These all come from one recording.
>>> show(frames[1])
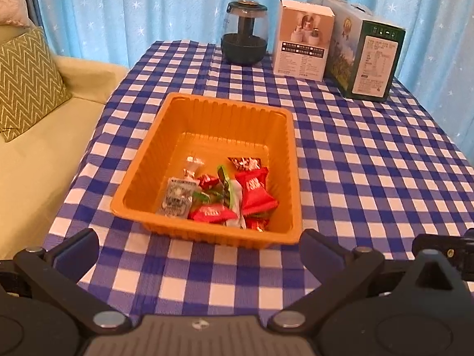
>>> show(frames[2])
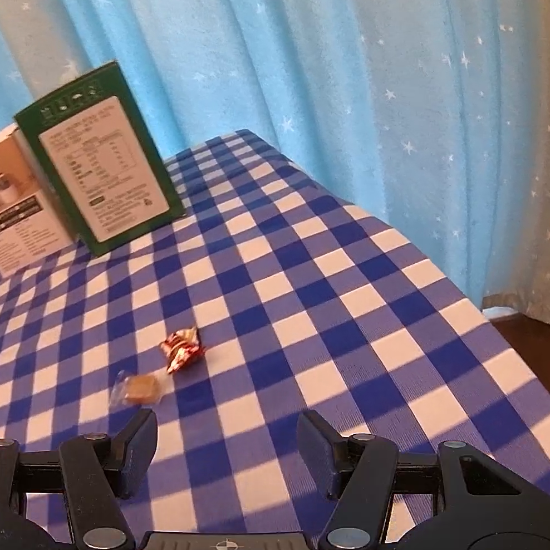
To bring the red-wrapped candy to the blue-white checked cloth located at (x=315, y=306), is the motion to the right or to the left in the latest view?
right
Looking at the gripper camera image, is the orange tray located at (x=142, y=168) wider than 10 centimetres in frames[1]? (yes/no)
yes
